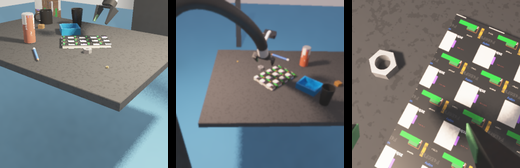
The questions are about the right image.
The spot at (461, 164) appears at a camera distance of 0.242 m.
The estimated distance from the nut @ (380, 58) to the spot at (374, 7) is 0.089 m.
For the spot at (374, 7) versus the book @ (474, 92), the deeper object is the spot at (374, 7).
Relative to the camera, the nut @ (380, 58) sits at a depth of 0.290 m.
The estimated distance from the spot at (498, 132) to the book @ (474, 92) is 0.054 m.
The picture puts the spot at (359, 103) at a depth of 0.281 m.
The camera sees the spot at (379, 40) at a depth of 0.307 m.
